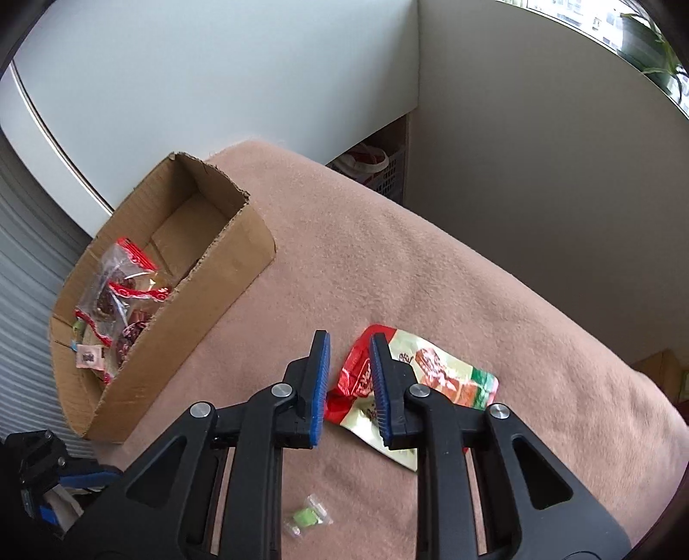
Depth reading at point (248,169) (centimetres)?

27.2

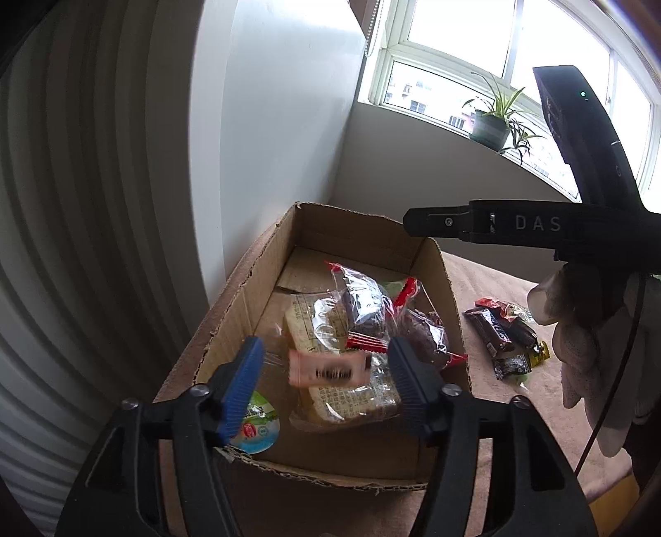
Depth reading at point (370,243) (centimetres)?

30.0

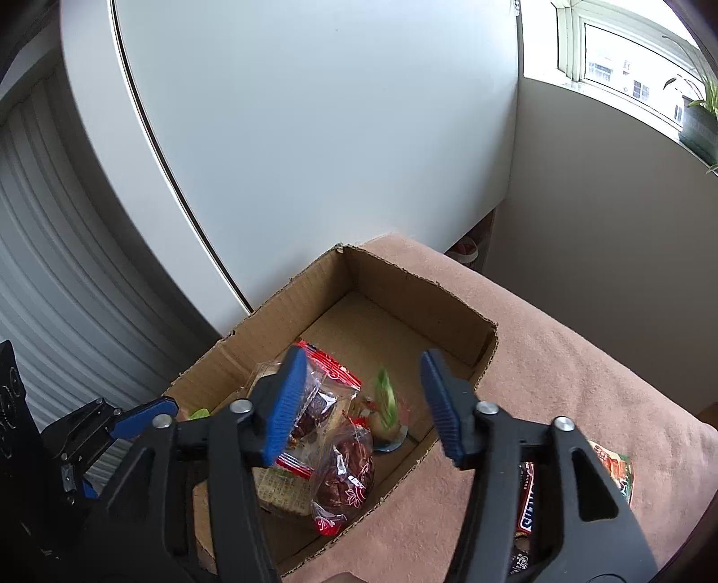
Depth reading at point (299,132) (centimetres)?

20.6

